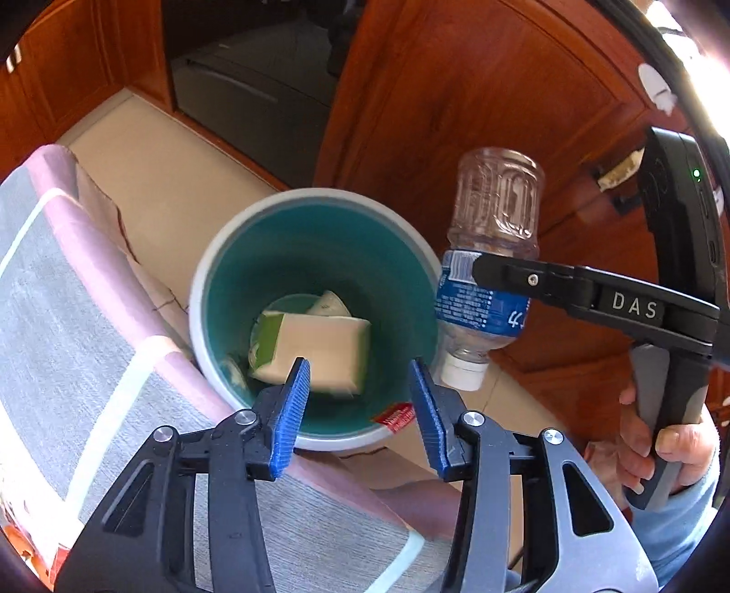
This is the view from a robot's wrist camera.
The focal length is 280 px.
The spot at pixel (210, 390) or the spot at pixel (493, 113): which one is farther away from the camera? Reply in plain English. Comparing the spot at pixel (210, 390) with the spot at pixel (493, 113), the object at greater depth is the spot at pixel (493, 113).
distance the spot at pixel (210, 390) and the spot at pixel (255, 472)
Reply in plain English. The vector from the spot at pixel (210, 390) to the spot at pixel (255, 472) has a length of 11.2cm.
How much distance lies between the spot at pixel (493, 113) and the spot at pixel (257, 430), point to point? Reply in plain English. Straight-line distance, the spot at pixel (493, 113) to the spot at pixel (257, 430): 35.8cm.
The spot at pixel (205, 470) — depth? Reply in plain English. The image puts the spot at pixel (205, 470) at a depth of 6.2cm.
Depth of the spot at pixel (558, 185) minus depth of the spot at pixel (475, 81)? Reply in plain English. Subtracting the depth of the spot at pixel (475, 81) from that of the spot at pixel (558, 185) gives 3.4cm.
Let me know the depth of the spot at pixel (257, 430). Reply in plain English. The camera depth at the spot at pixel (257, 430) is 7.4cm.
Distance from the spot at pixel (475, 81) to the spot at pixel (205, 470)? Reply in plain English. The direct distance between the spot at pixel (205, 470) and the spot at pixel (475, 81) works out to 37.9cm.
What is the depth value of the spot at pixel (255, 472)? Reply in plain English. Looking through the camera, the spot at pixel (255, 472) is about 6.1cm away.
